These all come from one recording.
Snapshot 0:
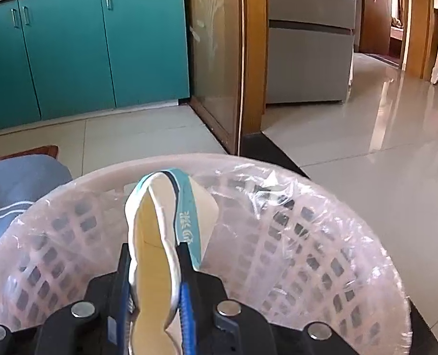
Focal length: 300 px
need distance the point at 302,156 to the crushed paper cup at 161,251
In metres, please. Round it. 1.2
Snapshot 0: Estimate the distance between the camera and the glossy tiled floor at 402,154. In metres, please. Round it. 1.4
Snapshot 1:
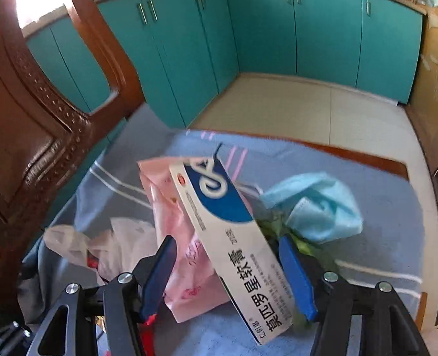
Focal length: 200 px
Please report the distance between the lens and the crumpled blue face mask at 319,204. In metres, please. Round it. 0.1
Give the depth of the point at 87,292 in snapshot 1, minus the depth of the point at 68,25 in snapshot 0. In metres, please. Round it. -1.1
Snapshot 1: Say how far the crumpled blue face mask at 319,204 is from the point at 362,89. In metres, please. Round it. 1.4
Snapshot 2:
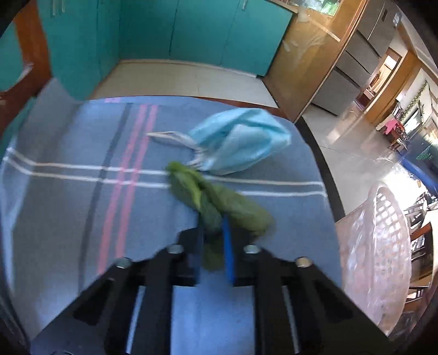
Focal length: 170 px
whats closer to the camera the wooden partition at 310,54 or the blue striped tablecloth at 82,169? blue striped tablecloth
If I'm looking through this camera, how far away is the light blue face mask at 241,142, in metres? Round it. 0.1
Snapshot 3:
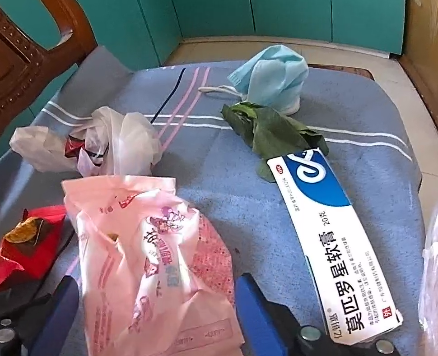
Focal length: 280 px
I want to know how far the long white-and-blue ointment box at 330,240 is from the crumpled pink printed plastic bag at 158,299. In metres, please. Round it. 0.1
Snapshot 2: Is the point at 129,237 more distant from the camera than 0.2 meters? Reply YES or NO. NO
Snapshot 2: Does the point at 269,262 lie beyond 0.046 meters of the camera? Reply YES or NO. YES
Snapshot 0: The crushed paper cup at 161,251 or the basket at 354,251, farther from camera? basket
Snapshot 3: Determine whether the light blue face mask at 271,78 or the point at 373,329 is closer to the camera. point at 373,329
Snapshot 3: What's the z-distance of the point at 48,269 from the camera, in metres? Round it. 0.2
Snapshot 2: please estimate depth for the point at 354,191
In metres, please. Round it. 0.9
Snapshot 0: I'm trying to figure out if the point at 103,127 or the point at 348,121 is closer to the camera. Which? point at 103,127
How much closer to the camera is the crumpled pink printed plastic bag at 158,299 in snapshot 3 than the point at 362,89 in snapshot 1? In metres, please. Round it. 0.9
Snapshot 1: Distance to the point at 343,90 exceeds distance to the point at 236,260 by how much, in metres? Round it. 0.9
